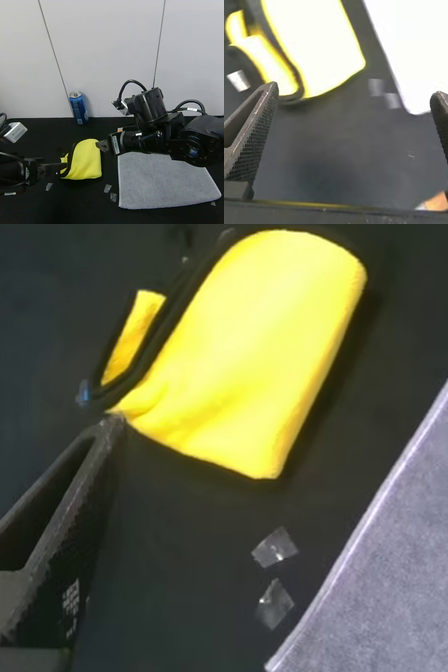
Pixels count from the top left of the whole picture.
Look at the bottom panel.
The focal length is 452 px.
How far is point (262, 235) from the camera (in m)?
0.29
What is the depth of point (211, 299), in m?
0.29
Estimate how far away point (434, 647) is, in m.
0.26
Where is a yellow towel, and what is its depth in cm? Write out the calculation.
Location: (244, 356)
Opposite edges: (189, 455), (300, 233)
Size in pixels = sqrt((300 - 189)**2 + (455 - 233)**2) = 248 px
Actual size ~ 15.7 cm
Depth = focal length * actual size / size in pixels = 452 * 15.7 / 248 = 28.6 cm
